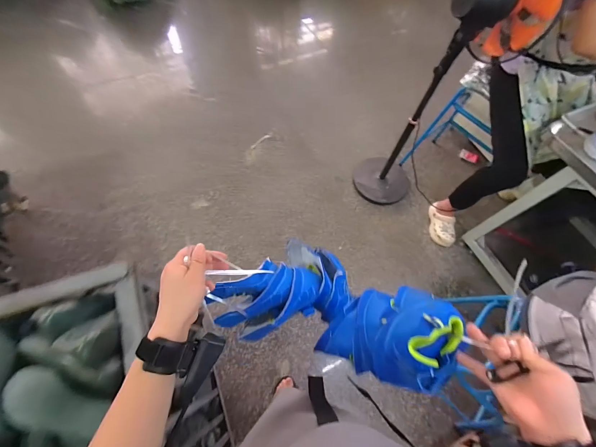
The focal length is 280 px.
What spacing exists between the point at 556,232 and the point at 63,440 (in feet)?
7.15

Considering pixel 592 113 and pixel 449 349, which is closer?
pixel 449 349

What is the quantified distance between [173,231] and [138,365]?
4.018 feet

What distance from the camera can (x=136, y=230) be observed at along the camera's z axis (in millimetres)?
1412

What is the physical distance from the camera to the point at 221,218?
151.1cm

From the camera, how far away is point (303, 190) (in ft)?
5.31

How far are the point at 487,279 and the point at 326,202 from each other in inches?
37.08

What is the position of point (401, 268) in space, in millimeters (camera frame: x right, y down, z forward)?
(543, 236, 1439)

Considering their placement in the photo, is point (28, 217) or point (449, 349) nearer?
point (449, 349)

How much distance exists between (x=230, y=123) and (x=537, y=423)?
2.34 metres

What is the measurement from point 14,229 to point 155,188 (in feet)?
2.10

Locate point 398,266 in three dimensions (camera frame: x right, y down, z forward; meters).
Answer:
(0.529, 0.223, 1.443)

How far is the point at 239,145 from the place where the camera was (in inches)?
88.49

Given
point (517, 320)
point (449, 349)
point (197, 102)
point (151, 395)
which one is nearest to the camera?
point (151, 395)

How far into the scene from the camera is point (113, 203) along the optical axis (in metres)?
1.57

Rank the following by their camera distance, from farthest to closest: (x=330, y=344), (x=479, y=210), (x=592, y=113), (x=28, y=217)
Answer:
1. (x=479, y=210)
2. (x=28, y=217)
3. (x=592, y=113)
4. (x=330, y=344)

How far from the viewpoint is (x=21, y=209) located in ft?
4.19

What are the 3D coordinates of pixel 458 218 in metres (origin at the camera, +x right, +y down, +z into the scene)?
(0.977, -0.028, 1.675)

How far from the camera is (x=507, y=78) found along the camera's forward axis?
107.1 centimetres

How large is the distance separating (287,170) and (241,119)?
90.7cm

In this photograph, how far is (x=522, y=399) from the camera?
1.039 feet

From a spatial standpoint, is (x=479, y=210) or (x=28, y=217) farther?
(x=479, y=210)

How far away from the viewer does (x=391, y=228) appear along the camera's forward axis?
1517 millimetres
